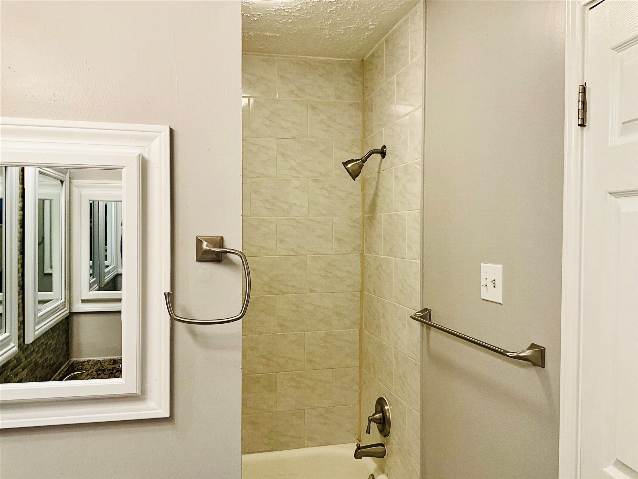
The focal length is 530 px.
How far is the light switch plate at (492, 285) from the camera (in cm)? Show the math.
Edge pixels: (491, 264), (491, 301)
Actual size ≈ 11.3 cm
Size in the image = 301 - 264 = 37 px
Depth = focal length · actual size / size in the image = 530 · 11.3 / 37 = 161.9 cm
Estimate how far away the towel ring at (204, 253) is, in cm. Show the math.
Edge pixels: (207, 235), (207, 324)
Actual size ≈ 18.2 cm
Size in the image = 324 - 235 = 89 px
Depth = focal length · actual size / size in the image = 530 · 18.2 / 89 = 108.4 cm
